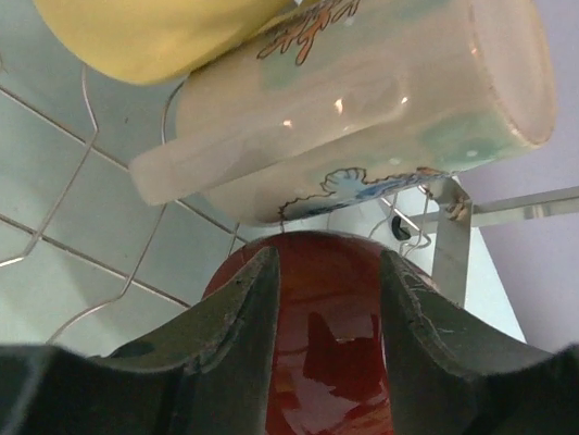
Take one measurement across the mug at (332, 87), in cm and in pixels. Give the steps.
Physical size: about 7.1 cm
Opposite edges: (309, 9), (366, 199)
Size in pixels = sqrt((366 - 309)^2 + (199 - 9)^2) = 198 px
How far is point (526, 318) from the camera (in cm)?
65.2
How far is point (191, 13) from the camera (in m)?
0.151
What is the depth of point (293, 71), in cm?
15.6
